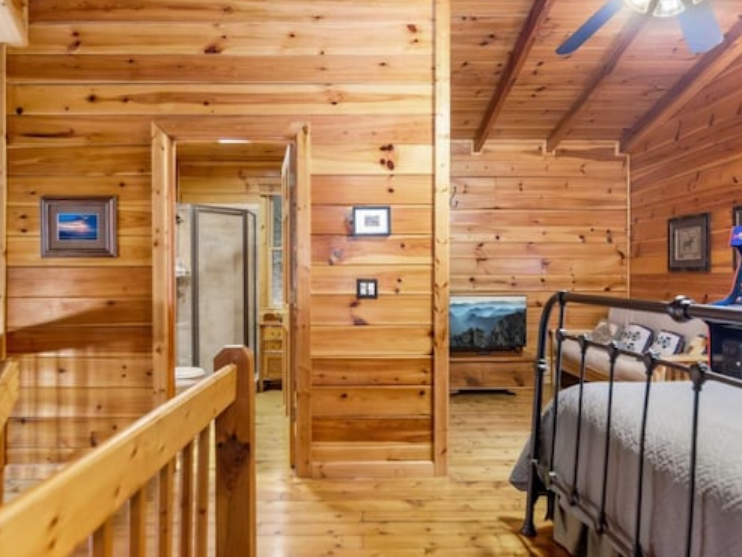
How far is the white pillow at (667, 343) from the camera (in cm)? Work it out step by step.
Opposite edges: (649, 346), (684, 345)
Actual span ≈ 29.2 cm
Span in pixels = √((684 - 649)² + (346 - 345)²) = 35 px
Focal length ≈ 470 px
Depth = focal length × actual span / span in pixels = 470 × 29.2 / 35 = 392.1 cm
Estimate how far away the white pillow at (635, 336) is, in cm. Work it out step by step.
Opposite edges: (623, 332), (651, 342)
Actual span ≈ 27.8 cm
Span in pixels = √((651 - 623)² + (342 - 332)²) = 30 px
Depth = focal length × actual span / span in pixels = 470 × 27.8 / 30 = 435.5 cm
